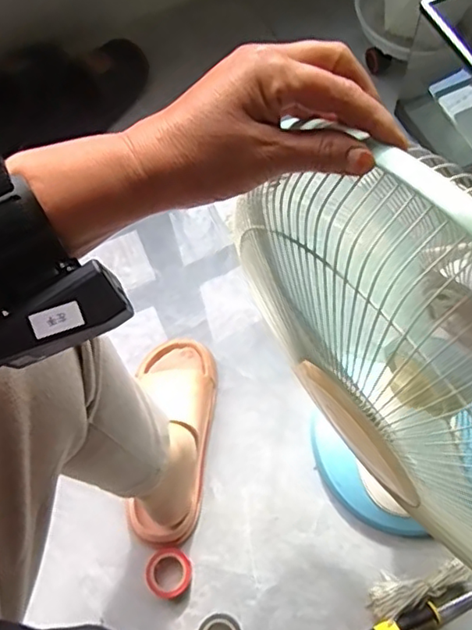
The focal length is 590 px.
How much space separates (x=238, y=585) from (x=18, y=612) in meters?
0.40

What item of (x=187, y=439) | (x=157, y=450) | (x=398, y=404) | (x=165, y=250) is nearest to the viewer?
(x=398, y=404)

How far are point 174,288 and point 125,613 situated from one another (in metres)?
0.44

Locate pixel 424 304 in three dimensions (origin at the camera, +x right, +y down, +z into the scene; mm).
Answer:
(142, -8, 433)

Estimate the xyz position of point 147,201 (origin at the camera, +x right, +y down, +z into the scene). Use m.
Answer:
(-0.044, -0.057, 0.299)

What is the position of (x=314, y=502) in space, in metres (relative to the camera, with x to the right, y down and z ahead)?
(0.104, 0.248, 0.774)

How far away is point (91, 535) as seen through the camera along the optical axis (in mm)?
769

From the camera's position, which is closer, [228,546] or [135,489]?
[135,489]

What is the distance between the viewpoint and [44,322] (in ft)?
0.95

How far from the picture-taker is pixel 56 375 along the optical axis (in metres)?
0.41

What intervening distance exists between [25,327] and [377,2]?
0.96m

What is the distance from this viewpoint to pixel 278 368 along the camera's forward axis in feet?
2.76

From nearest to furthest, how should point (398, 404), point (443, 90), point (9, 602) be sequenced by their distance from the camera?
point (9, 602) < point (398, 404) < point (443, 90)

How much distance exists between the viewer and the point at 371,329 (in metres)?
0.45

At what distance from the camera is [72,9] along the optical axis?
3.451 ft

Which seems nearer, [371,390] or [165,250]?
[371,390]

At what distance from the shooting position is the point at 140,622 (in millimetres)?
727

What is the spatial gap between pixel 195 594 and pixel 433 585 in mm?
296

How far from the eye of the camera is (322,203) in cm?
44.5

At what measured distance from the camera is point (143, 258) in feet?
2.98

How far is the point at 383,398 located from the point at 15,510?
0.890 feet

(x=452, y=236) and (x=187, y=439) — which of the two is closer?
(x=452, y=236)

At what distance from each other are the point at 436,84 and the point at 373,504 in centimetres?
74.1
